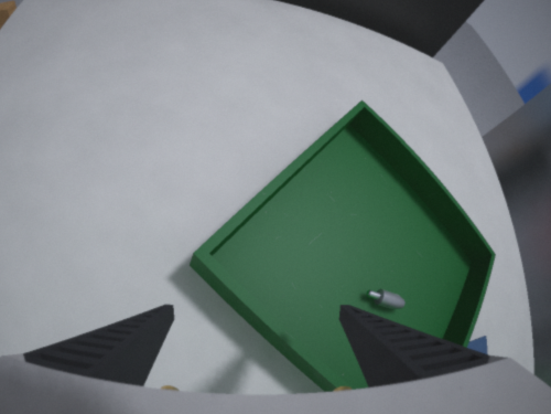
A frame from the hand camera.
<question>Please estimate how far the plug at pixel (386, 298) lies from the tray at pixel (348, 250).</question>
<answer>My estimate is 4.7 centimetres.</answer>
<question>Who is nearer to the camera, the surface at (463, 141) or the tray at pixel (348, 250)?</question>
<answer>The tray at pixel (348, 250) is in front.</answer>
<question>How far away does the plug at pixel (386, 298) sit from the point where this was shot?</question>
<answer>That's 20.7 centimetres.</answer>
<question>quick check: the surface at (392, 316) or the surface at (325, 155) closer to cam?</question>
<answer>The surface at (392, 316) is closer to the camera.</answer>
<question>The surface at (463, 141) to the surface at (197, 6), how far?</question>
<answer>The distance is about 38.7 centimetres.</answer>
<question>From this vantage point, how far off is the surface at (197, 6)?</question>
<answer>The depth is 30.0 centimetres.</answer>
